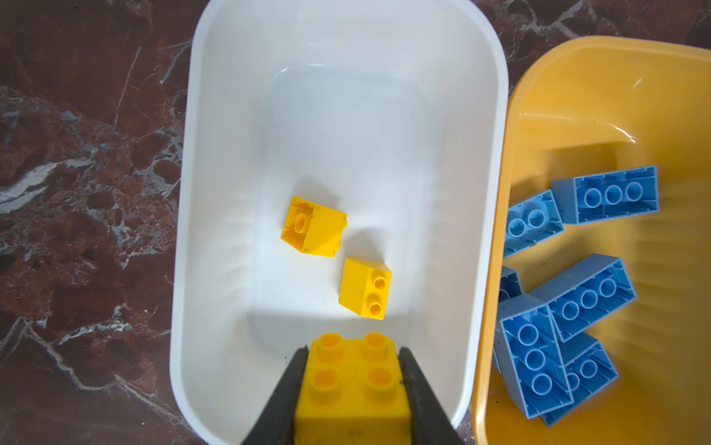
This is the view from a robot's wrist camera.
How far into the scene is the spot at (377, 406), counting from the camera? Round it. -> It's 0.07 m away.
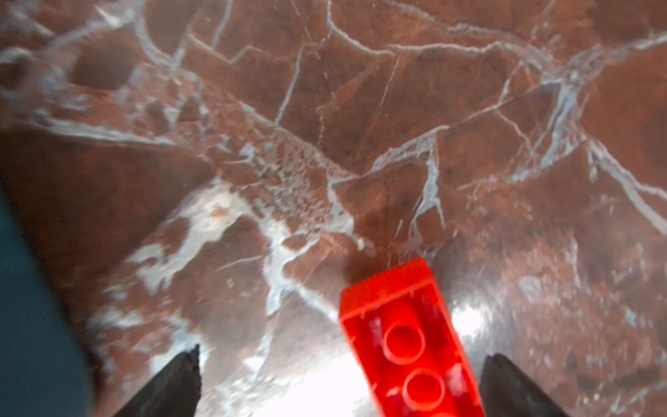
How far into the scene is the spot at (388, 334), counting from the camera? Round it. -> It's 0.11 m away.
